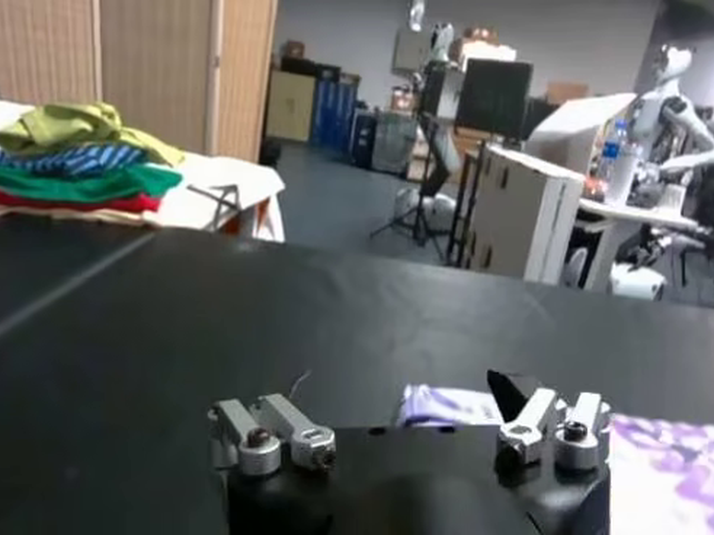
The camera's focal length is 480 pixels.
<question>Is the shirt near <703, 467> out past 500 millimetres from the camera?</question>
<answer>no</answer>
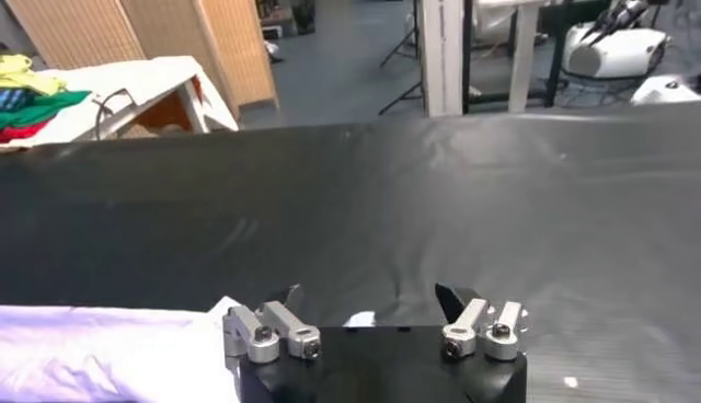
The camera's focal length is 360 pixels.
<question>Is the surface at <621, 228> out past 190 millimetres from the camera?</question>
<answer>yes</answer>
